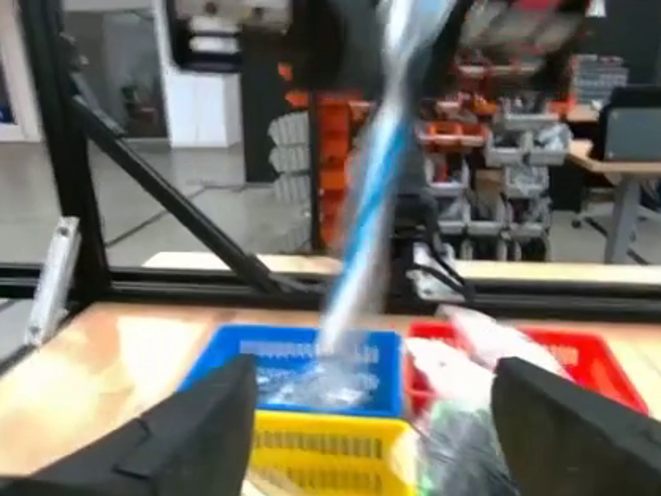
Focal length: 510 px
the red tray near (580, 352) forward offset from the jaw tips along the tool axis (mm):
268
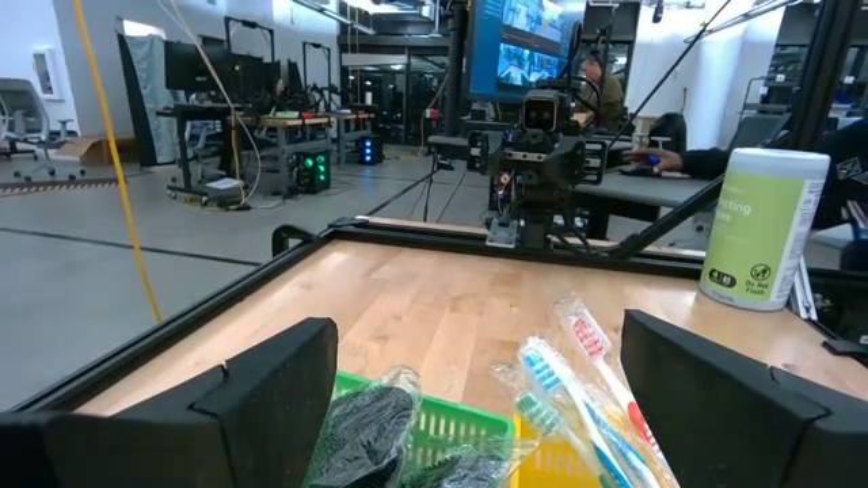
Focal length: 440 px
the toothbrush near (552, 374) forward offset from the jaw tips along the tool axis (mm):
142
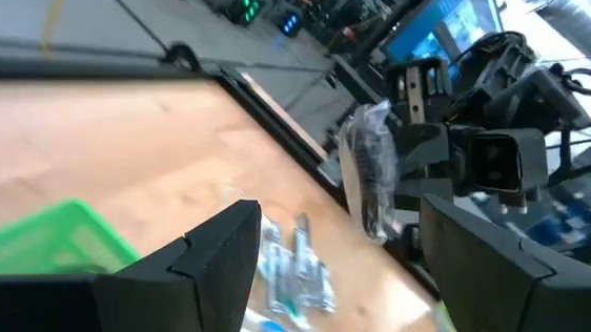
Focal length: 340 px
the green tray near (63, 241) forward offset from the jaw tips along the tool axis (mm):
101
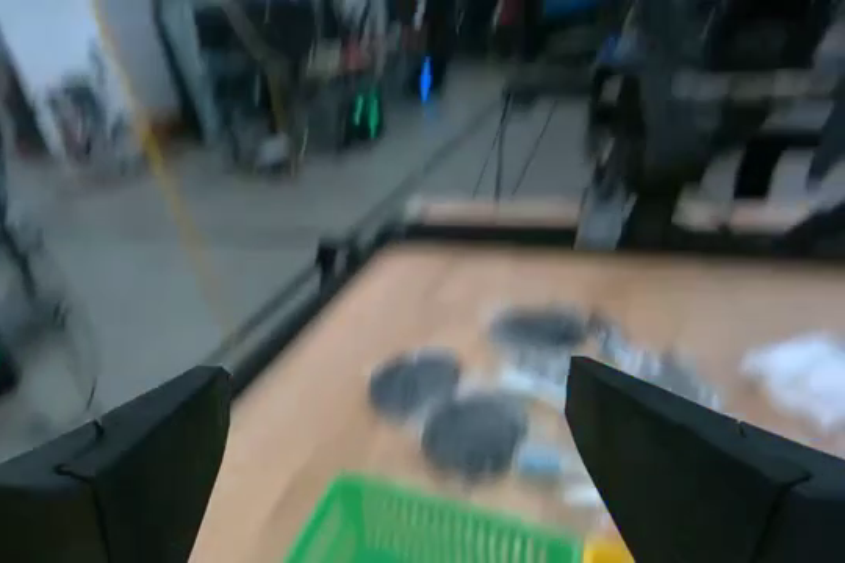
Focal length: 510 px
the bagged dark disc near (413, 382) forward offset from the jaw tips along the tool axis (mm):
328
